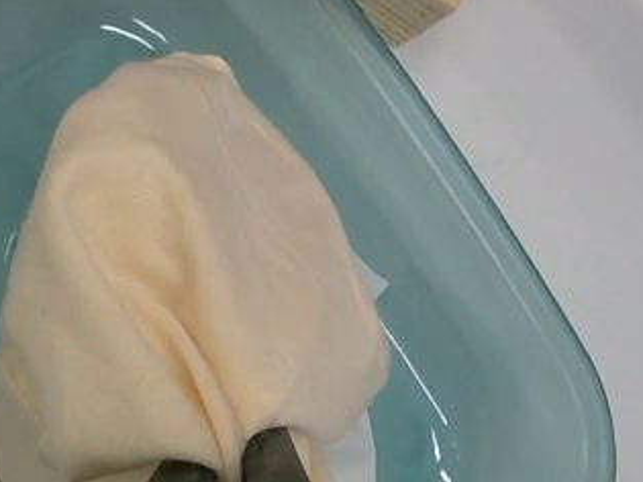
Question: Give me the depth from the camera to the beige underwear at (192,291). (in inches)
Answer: 5.0

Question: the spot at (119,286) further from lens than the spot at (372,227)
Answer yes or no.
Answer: No

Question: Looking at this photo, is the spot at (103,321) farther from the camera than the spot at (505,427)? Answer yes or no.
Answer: No

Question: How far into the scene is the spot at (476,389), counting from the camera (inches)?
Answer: 16.9

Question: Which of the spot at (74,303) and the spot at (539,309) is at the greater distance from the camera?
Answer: spot at (539,309)

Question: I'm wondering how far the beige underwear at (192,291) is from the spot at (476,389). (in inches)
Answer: 12.9

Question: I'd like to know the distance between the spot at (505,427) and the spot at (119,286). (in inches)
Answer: 13.8

